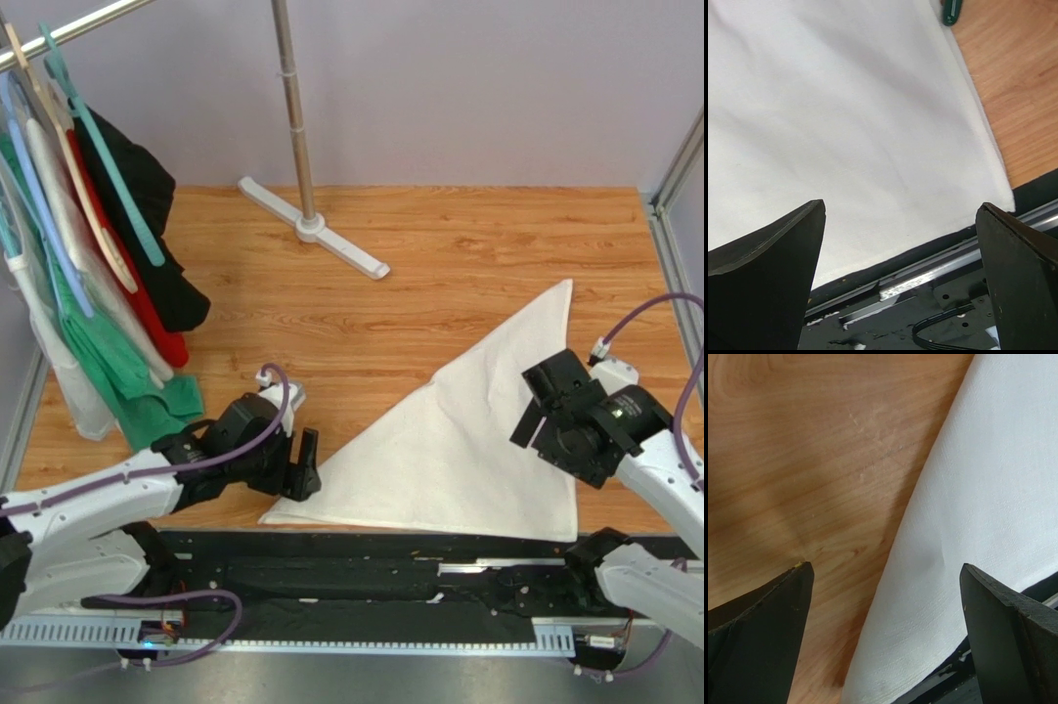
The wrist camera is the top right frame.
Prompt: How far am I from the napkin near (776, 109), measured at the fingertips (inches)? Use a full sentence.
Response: The distance separating the napkin near (776, 109) from the fingertips is 5.6 inches.

